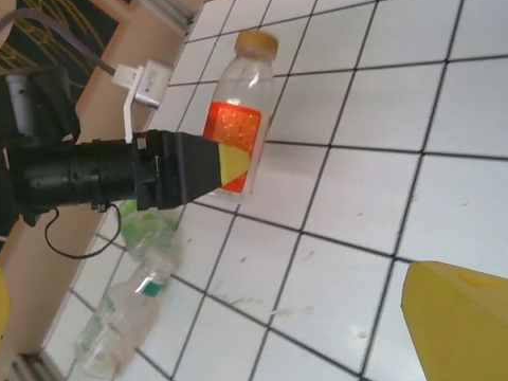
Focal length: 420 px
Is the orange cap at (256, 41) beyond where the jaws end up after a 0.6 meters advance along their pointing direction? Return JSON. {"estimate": false}
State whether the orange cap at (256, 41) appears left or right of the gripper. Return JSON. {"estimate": "right"}
